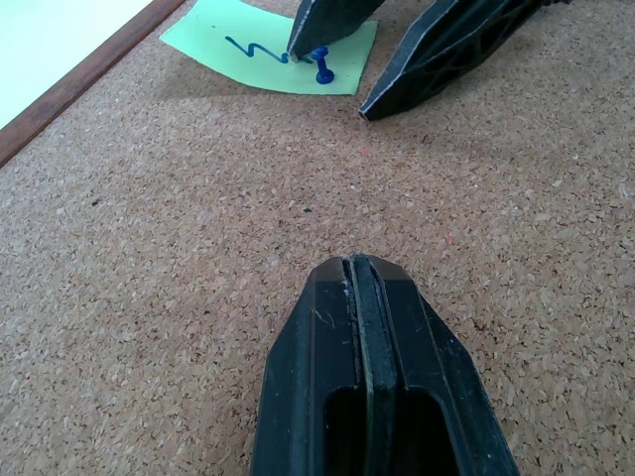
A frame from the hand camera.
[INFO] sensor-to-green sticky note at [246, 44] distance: 17.0 cm
